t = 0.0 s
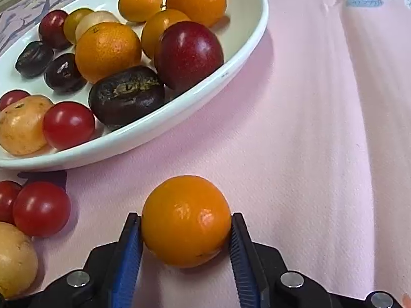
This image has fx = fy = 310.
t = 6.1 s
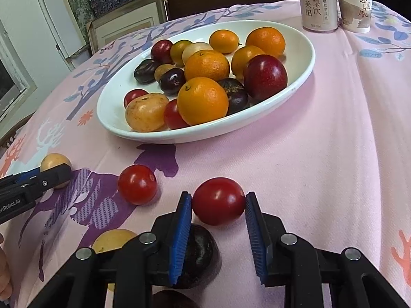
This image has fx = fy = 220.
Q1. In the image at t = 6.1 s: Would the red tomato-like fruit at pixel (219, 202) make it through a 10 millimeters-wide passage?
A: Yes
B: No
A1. B

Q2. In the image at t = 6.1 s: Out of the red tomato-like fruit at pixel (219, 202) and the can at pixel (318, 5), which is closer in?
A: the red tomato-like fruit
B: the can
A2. A

